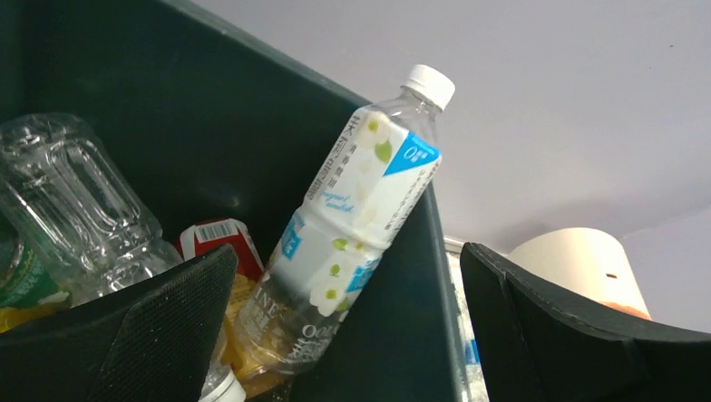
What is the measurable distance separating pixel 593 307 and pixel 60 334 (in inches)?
4.14

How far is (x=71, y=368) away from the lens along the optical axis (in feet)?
0.222

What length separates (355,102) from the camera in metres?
0.270

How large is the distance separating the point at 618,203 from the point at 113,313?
3.055ft

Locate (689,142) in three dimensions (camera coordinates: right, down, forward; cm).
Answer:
(54.0, -9.4, 61.3)

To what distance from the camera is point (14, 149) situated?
0.217 meters

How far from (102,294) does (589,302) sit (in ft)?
0.804

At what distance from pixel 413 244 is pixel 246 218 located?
0.177m

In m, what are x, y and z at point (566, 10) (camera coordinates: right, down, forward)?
(0.214, -0.194, 0.391)

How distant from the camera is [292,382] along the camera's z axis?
0.304 metres

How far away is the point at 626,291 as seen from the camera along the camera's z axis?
26.92 inches

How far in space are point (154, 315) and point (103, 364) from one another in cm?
1.8

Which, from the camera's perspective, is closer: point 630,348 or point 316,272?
point 630,348

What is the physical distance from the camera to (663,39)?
0.427 meters

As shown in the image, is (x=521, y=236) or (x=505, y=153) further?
(x=521, y=236)

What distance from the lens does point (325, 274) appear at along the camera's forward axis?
249mm

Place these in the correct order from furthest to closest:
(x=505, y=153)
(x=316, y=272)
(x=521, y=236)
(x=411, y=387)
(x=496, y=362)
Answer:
(x=521, y=236) > (x=505, y=153) > (x=316, y=272) > (x=411, y=387) > (x=496, y=362)

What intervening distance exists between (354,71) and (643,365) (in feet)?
1.429

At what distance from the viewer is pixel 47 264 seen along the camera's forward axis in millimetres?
234

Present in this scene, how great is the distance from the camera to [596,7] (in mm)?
389

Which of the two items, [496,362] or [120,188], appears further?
[120,188]

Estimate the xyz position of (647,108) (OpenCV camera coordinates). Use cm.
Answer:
(40.5, -12.9, 52.9)

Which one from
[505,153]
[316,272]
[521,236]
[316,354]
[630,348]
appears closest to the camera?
[630,348]
